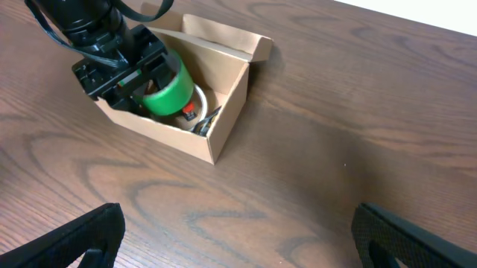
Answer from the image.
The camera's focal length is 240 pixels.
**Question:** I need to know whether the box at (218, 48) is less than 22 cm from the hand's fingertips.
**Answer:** no

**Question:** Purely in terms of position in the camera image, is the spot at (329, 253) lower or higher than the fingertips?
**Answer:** lower

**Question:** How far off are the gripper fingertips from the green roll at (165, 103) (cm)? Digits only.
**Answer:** 25.8

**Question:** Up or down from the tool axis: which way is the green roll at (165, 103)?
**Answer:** down

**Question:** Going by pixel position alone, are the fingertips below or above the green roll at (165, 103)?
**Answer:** below

